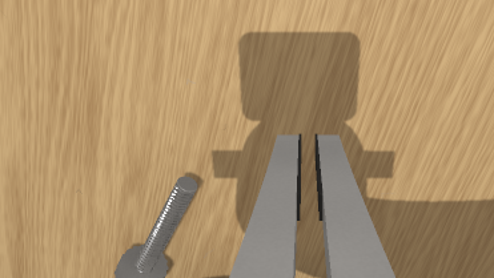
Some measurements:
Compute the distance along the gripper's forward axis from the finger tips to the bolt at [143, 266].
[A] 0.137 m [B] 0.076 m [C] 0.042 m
B
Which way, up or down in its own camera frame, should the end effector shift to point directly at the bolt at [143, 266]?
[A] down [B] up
A
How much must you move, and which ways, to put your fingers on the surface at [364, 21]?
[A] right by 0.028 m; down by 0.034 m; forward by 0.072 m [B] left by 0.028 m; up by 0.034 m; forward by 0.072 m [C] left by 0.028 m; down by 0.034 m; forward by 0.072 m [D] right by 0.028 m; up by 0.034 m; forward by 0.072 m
D
